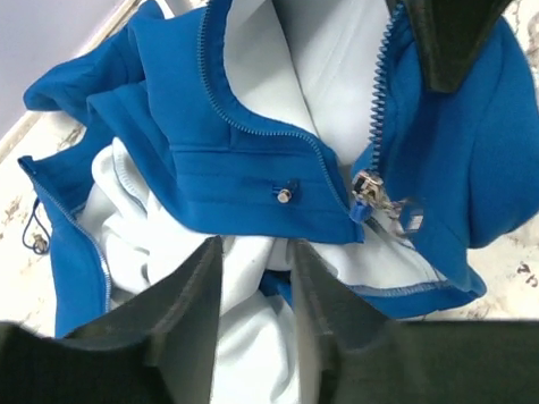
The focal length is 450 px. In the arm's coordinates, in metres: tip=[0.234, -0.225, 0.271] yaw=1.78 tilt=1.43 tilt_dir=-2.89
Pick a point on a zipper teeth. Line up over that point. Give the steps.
Zipper teeth: at (38, 186)
Spot straight below the gripper: (351, 374)
Gap right in the picture ≈ -0.257 m
Gap up in the picture ≈ 0.155 m
Picture right, in the arm's axes = (cos(yaw), sin(yaw)) = (cos(1.78), sin(1.78)) = (-0.208, 0.978)
Picture up, in the arm's axes = (-sin(yaw), cos(yaw)) = (-0.978, -0.208)
Move = gap right * picture right + gap up * picture up = -0.257 * (-0.208, 0.978) + 0.155 * (-0.978, -0.208) = (-0.098, -0.284) m
Goal = tip + move = (0.234, -0.225) + (-0.098, -0.284) = (0.136, -0.509) m
Length of the move = sqrt((-0.098)^2 + (-0.284)^2) = 0.300 m
Lined up before the move (within 0.02 m)? 0.300 >= 0.02, so no
